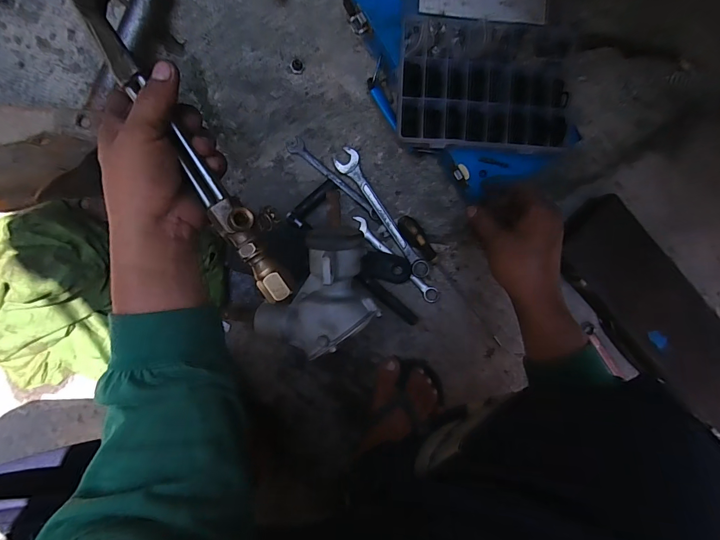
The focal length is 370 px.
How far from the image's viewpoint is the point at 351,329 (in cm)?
40.5

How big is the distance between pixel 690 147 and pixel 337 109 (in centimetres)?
53.0

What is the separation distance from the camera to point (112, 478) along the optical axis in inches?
9.71

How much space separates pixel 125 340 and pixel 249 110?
1.125 feet

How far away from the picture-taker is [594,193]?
53.9 centimetres

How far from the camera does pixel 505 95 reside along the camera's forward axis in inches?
16.37

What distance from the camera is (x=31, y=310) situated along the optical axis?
18.16 inches

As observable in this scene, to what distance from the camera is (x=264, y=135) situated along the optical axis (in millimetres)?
508

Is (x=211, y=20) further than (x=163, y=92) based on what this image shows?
Yes

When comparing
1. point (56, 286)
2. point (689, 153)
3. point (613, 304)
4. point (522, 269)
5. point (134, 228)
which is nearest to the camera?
point (134, 228)

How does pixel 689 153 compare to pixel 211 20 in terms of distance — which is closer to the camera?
pixel 211 20

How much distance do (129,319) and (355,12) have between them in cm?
41.2

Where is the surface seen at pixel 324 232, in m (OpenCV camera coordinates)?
(-0.039, -0.041, 0.405)

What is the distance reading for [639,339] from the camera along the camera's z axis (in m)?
0.511

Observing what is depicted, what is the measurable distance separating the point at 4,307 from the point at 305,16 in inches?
20.14

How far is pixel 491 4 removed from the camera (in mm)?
439

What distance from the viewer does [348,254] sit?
40.0 centimetres

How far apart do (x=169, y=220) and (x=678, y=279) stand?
62.4cm

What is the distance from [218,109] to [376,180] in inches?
9.10

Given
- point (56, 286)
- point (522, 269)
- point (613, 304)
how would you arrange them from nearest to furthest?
point (522, 269), point (56, 286), point (613, 304)

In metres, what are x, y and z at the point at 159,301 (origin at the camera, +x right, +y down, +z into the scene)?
(-0.146, 0.023, 0.272)

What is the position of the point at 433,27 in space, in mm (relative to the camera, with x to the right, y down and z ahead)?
(80, -264, 403)
